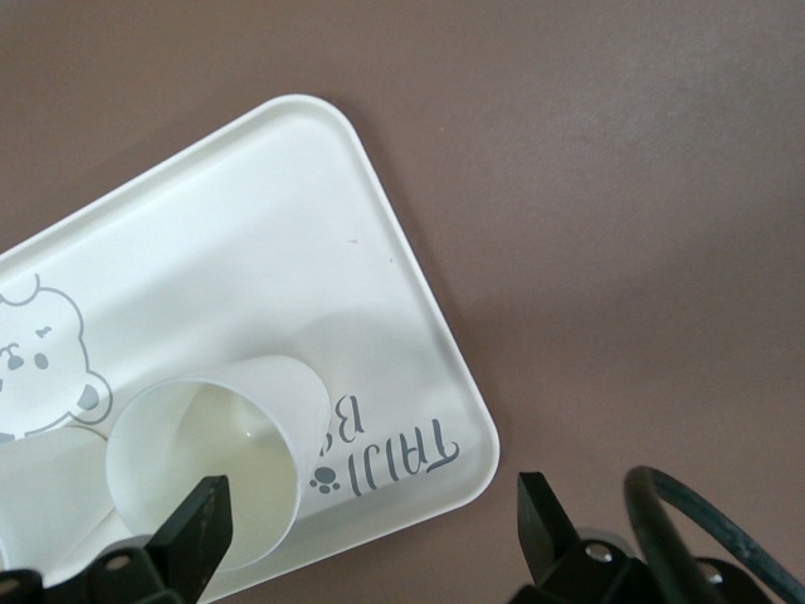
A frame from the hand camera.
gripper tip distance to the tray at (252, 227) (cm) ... 14.9
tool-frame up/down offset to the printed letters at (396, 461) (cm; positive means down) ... +3.4
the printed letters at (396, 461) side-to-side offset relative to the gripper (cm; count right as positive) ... +0.7
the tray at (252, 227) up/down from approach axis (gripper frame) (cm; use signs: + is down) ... -8.9
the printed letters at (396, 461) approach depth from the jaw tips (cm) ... 9.0
